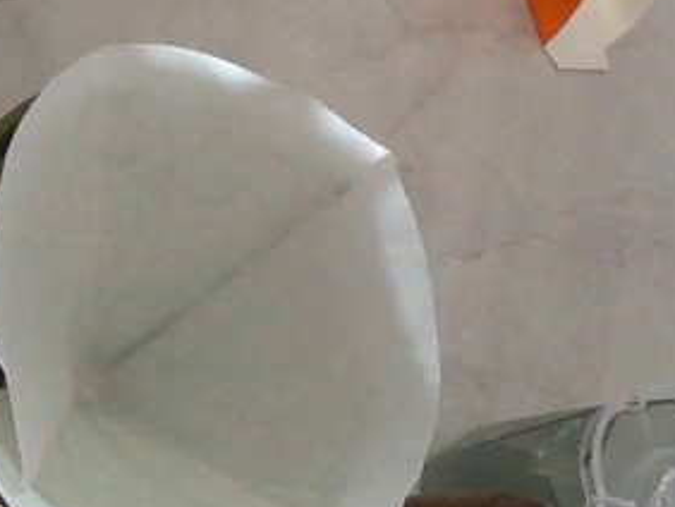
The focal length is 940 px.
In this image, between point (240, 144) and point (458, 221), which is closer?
point (240, 144)

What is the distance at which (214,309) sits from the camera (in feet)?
0.745

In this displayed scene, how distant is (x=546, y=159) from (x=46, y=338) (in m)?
0.388

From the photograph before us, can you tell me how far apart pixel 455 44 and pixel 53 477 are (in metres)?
0.390

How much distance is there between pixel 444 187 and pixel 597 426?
171 mm

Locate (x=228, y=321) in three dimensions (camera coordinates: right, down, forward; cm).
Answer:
(-2.6, 1.6, 22.4)

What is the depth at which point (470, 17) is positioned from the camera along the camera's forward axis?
0.515 metres

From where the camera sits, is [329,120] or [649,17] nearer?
[329,120]

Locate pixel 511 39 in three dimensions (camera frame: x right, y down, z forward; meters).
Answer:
(0.098, -0.121, 0.528)

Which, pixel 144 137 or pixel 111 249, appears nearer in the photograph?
pixel 144 137

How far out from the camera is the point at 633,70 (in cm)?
58.1

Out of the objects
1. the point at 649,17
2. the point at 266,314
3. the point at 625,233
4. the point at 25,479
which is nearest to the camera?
the point at 25,479

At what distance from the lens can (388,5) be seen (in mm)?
484

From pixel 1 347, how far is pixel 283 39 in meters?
0.316

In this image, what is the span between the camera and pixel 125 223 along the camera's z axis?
215 millimetres

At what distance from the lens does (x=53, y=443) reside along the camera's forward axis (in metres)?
0.164

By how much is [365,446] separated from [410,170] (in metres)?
0.277

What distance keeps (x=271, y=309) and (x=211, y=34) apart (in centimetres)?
23.3

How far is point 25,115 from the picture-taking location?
0.162m

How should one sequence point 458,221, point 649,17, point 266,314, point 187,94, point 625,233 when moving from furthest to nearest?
point 649,17, point 625,233, point 458,221, point 266,314, point 187,94

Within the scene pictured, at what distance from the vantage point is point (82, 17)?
0.384 metres

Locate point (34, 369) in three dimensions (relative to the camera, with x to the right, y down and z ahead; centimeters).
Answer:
(-5.0, 1.9, 15.4)

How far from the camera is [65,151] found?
0.575 feet
